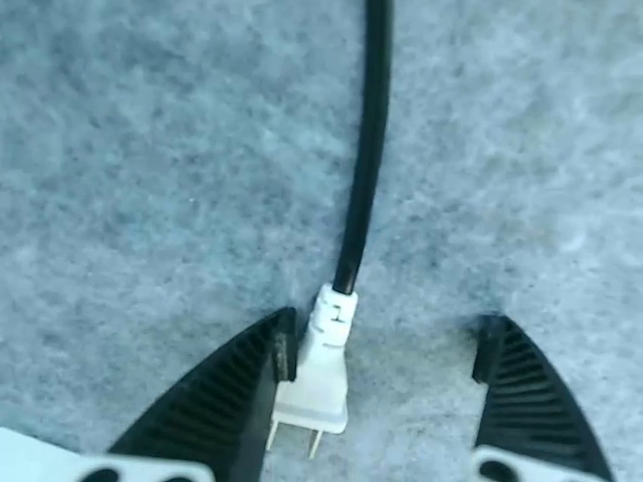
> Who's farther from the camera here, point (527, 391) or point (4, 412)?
Point (4, 412)
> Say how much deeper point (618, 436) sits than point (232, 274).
0.024 m
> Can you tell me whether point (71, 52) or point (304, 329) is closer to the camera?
Point (71, 52)
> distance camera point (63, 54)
0.090 m
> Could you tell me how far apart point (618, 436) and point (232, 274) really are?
0.123 m
